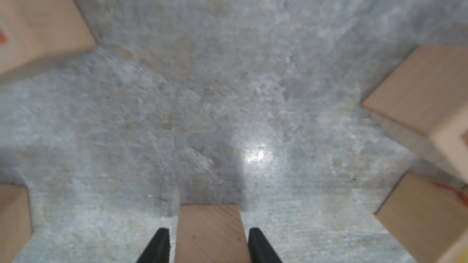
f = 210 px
To center the light-wood letter block at 442,209 on the tool axis, the gripper moves 9.8 centimetres right and 1.7 centimetres up.
For the jaws to reach the plain wooden cube at 440,104, they need to travel 7.1 centimetres right, 6.3 centimetres up and 0.4 centimetres back.
Seen from the wrist camera, the brown-lettered block at 213,259 is offset from the fingertips by 0.1 centimetres right.
